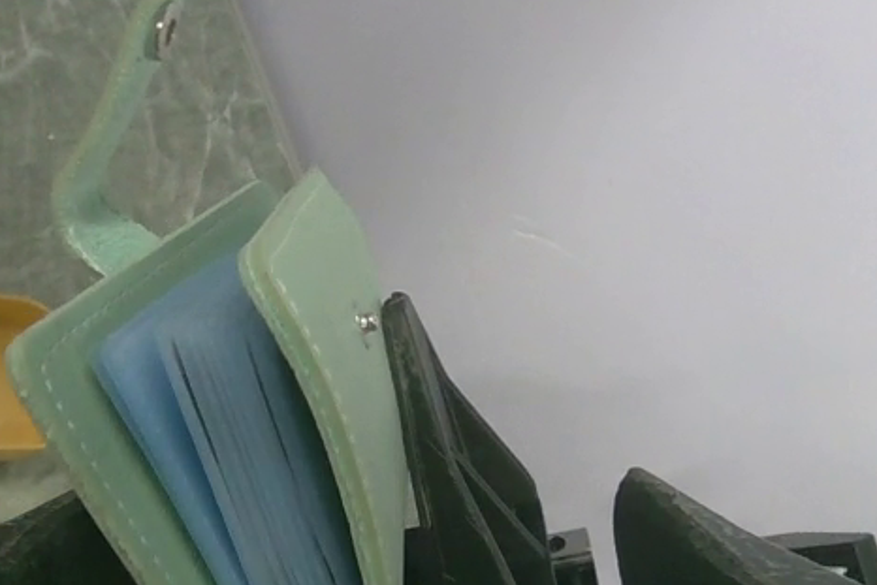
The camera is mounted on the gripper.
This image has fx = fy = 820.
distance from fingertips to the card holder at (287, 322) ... 2.3 in
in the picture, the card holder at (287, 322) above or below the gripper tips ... above
